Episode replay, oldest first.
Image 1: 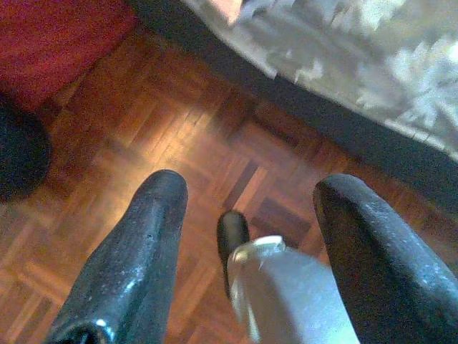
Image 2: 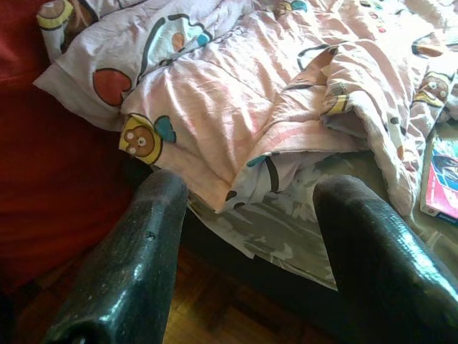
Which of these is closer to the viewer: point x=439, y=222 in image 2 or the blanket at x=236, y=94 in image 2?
point x=439, y=222 in image 2
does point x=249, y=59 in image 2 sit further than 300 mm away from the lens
yes
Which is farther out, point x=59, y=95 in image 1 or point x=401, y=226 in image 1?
point x=59, y=95 in image 1
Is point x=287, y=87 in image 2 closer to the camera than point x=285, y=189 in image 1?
yes
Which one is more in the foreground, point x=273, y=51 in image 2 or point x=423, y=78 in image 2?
point x=423, y=78 in image 2
